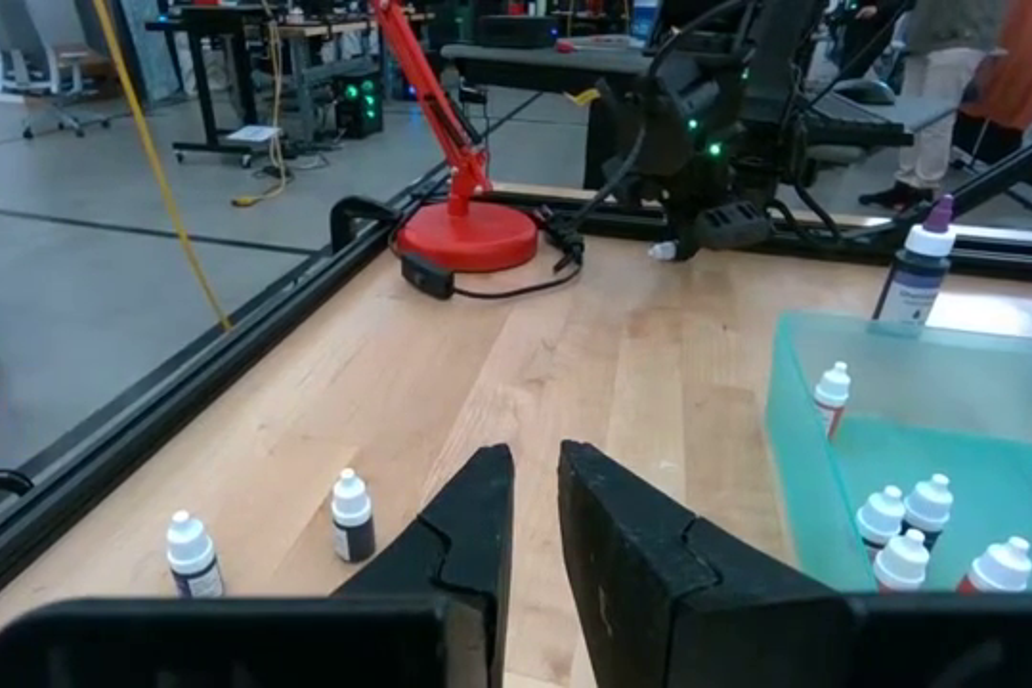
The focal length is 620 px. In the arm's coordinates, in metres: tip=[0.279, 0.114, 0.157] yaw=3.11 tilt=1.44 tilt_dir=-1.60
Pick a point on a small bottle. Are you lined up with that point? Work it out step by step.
Small bottle: pixel (998, 572)
Going straight down, the gripper lands: below the picture
Gap right in the picture ≈ 0.202 m
Gap up in the picture ≈ 0.090 m
Picture right, in the arm's axes = (cos(yaw), sin(yaw)) = (cos(3.11), sin(3.11)) = (-1.000, 0.032)
Picture up, in the arm's axes = (-sin(yaw), cos(yaw)) = (-0.032, -1.000)
Move = gap right × picture right + gap up × picture up = 0.202 × (-1.000, 0.032) + 0.090 × (-0.032, -1.000) = (-0.205, -0.084) m
Goal = tip + move = (0.279, 0.114) + (-0.205, -0.084) = (0.074, 0.030) m
Length of the move = √((-0.205)² + (-0.084)²) = 0.222 m
Lined up (within 0.02 m)? 0.222 ≥ 0.02, so no
